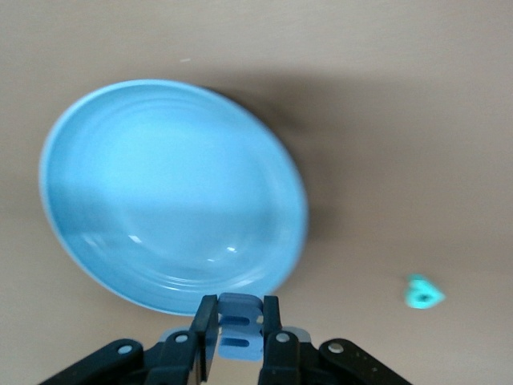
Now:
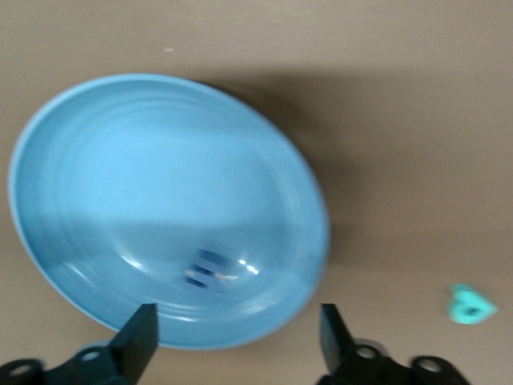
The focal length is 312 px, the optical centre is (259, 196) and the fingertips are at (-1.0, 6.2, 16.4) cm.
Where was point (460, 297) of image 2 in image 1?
[415, 285]
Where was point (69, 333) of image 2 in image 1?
[76, 297]
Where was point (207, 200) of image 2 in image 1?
[206, 189]
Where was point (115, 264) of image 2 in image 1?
[124, 239]
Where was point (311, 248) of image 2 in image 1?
[291, 234]
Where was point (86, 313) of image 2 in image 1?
[98, 280]
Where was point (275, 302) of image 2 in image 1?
[259, 279]
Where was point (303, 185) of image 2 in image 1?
[288, 180]
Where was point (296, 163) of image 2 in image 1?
[284, 161]
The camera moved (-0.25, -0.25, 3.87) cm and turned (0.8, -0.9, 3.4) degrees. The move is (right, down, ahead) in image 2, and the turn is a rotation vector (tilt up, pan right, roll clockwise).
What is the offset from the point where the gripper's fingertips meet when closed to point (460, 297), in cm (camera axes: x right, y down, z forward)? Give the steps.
Match in image 1: (415, 285)
Lens distortion: small
Without the rotation = (415, 285) rotated by (-0.8, 0.9, -3.4) degrees = (427, 281)
Parallax in x = 427 − 460 = -33 px
Pixels from centre = 427 − 259 = 168 px
Depth = (focal length × move right − pixels from centre × move ahead) / parallax = (312 × (-0.25) − 168 × 3.87) / (-33) = (-78 − 650.16) / (-33) = -728.16 / (-33) = 22.1 cm
Right of the camera ≈ 14.5 cm
Down from the camera ≈ 7.3 cm
From the fingertips = (right, down, depth) − fingertips = (14.5, 7.3, 22.1) − (-1.0, 6.2, 16.4) = (15.5, 1.1, 5.7) cm
If I closed now, would that point be between the fingertips? no
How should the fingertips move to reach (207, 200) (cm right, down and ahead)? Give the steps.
Match in image 1: (206, 189)
Lens distortion: small
Without the rotation = (206, 189) rotated by (-0.8, 0.9, -3.4) degrees = (211, 196)
Parallax in x = 211 − 207 = 4 px, too small to triangulate
Estimated depth ≈ 20.4 cm
Right of the camera = (x − centre x) × depth / focal length = (207 − 259) × 20.4 / 312 = -3.4 cm
Down from the camera = (y − centre y) × depth / focal length = (200 − 196) × 20.4 / 312 = 0.3 cm
From the fingertips = (right, down, depth) − fingertips = (-3.4, 0.3, 20.4) − (-1.0, 6.2, 16.4) = (-2.4, -5.9, 4.0) cm
If I closed now, would that point be between the fingertips? no
